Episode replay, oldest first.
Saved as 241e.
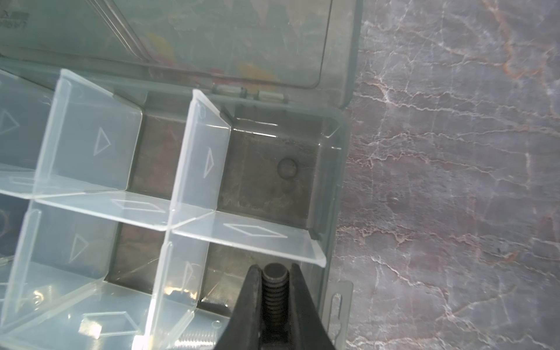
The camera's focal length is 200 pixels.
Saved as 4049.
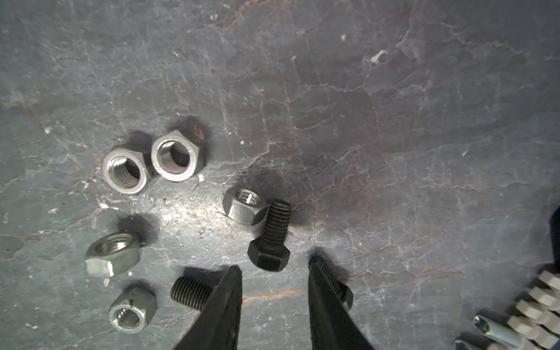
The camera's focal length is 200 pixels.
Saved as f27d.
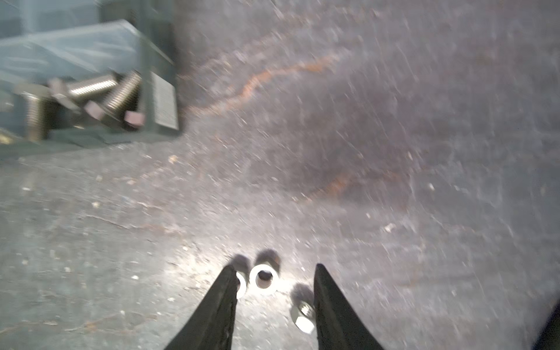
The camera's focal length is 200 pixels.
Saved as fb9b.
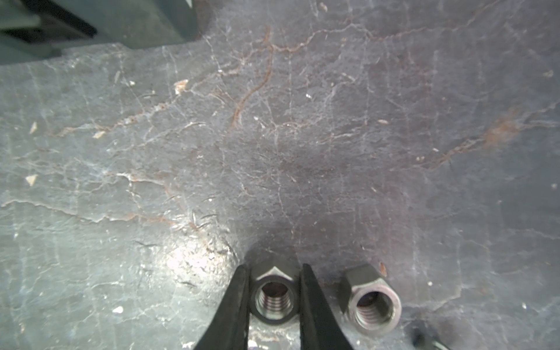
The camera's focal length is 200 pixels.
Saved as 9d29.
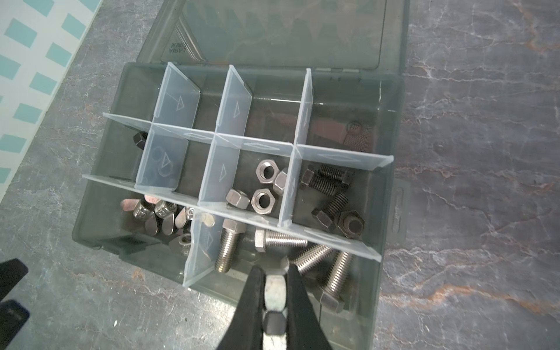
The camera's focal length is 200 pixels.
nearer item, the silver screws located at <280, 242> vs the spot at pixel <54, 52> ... The silver screws located at <280, 242>.
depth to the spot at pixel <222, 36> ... 266 millimetres.
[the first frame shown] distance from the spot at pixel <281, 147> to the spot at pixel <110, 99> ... 116 millimetres.
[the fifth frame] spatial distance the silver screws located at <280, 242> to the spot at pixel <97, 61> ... 403 millimetres.
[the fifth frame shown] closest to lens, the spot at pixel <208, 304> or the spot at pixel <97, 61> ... The spot at pixel <208, 304>.
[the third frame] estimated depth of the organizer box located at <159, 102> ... 146 millimetres.
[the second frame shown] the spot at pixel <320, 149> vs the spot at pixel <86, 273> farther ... The spot at pixel <86, 273>.
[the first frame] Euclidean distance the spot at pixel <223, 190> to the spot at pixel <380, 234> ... 115 millimetres.
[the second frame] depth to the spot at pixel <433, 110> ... 106 millimetres.
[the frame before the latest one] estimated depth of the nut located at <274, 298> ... 88 millimetres.
